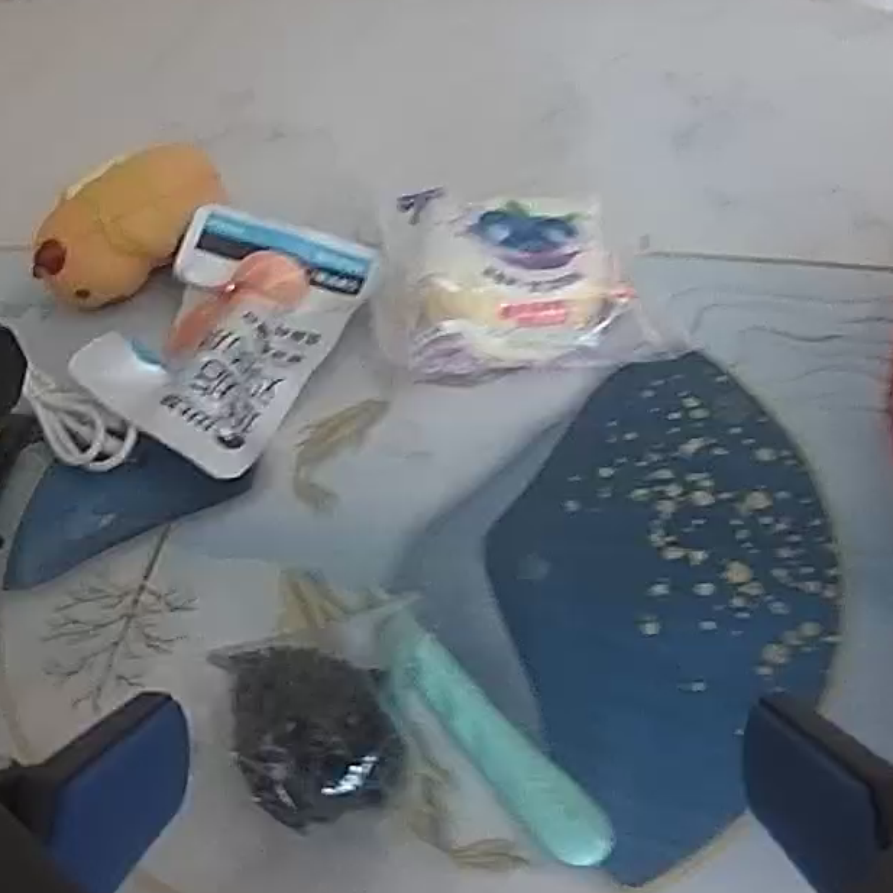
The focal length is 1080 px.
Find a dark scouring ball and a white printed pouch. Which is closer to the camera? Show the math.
Dark scouring ball: pixel (310, 738), depth ~ 23.1 cm
White printed pouch: pixel (227, 353), depth ~ 34.3 cm
Depths: 23.1 < 34.3
Closer to the camera: dark scouring ball
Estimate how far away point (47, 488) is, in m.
0.33
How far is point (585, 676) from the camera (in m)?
0.28
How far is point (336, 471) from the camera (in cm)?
33.0
